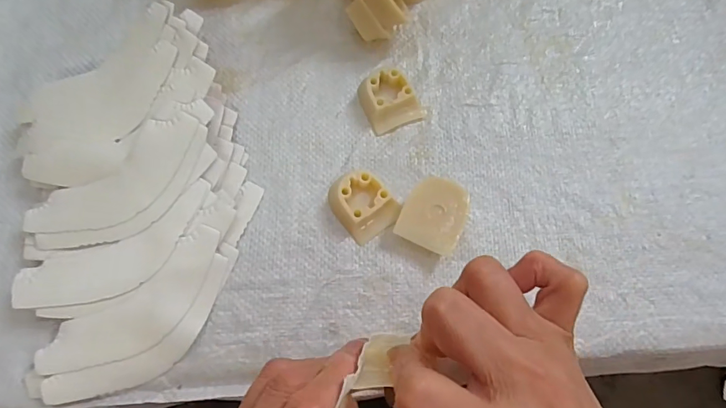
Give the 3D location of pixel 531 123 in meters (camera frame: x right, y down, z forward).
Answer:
(0.122, -0.058, 0.318)

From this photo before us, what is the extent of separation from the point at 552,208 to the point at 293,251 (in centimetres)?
17.7

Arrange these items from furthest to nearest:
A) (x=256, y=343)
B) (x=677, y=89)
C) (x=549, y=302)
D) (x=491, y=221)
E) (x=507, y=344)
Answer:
(x=677, y=89)
(x=491, y=221)
(x=256, y=343)
(x=549, y=302)
(x=507, y=344)

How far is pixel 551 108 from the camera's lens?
0.322 meters

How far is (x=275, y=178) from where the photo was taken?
0.299 meters

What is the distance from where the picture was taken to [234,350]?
26.2 cm

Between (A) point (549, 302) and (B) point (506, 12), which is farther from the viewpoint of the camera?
(B) point (506, 12)

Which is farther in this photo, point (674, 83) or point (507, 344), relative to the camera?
point (674, 83)

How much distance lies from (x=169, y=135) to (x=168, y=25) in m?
0.072

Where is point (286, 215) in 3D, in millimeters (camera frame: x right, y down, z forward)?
(-51, 8, 291)

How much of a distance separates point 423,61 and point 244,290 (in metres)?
0.208

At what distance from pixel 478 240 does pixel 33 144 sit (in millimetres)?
291

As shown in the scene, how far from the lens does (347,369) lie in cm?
17.7

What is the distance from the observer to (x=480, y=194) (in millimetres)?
301

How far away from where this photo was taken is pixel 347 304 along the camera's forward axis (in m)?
0.273

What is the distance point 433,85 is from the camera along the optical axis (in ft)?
1.066

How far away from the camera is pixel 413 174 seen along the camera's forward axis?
0.304m

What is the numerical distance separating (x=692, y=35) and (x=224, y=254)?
388 millimetres

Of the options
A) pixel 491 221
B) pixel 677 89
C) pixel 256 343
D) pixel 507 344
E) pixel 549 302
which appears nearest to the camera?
pixel 507 344

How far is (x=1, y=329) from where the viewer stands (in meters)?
0.257

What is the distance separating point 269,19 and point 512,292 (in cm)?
27.4

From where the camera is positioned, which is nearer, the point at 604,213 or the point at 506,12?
the point at 604,213

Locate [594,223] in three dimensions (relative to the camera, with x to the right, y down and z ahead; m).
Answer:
(0.156, 0.013, 0.296)
